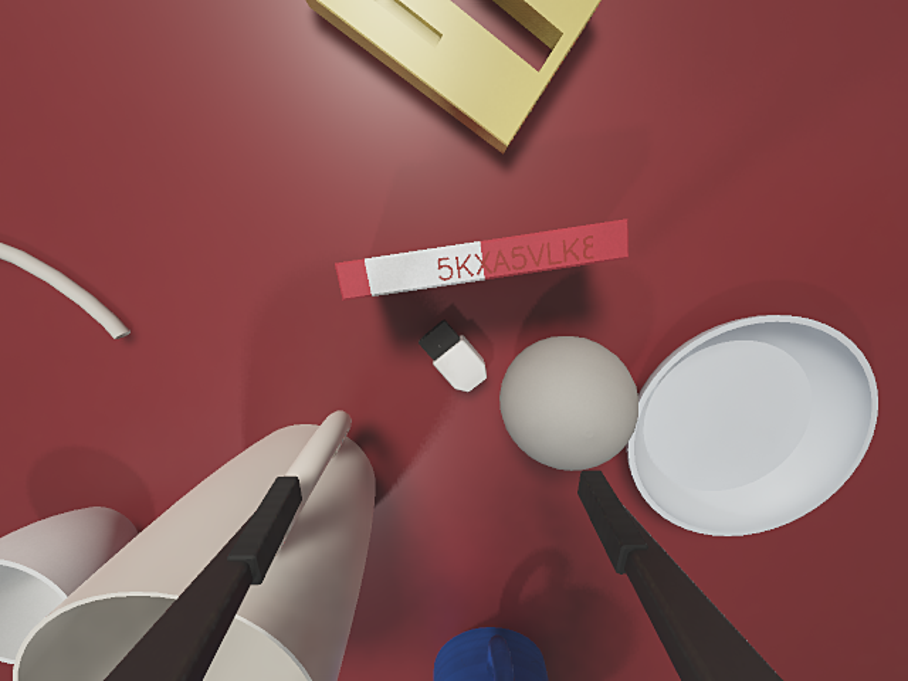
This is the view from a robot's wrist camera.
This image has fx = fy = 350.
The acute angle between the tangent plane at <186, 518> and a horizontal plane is 89°.
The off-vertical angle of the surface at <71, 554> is 6°.
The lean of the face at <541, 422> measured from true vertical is 54°.
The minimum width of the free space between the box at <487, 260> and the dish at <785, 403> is 0.059 meters.
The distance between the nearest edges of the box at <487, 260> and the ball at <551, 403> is 0.030 meters.
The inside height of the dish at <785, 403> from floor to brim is 0.015 meters.
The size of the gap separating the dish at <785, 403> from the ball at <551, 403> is 0.011 meters.
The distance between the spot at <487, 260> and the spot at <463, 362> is 0.060 meters.
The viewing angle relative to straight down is 15°.
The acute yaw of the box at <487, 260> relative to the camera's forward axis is 81°.
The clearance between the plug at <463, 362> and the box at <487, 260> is 0.020 meters.
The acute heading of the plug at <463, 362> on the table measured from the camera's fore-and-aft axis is 41°.
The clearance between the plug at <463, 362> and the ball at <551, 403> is 0.010 meters.
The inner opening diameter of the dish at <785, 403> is 0.111 meters.
